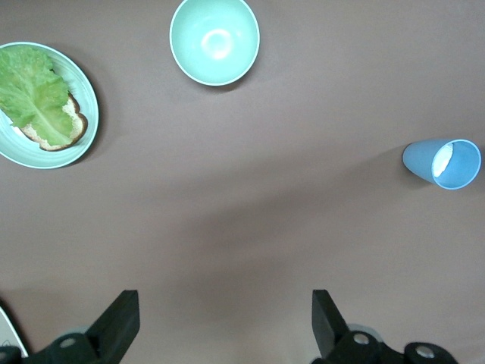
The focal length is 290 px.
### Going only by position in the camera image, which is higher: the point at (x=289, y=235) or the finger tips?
The point at (x=289, y=235).

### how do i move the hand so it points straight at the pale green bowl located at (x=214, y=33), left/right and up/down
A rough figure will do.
Left by 39mm; up by 279mm.

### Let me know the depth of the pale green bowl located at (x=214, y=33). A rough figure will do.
Approx. 473mm.

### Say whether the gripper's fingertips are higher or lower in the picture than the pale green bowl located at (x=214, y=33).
Lower.

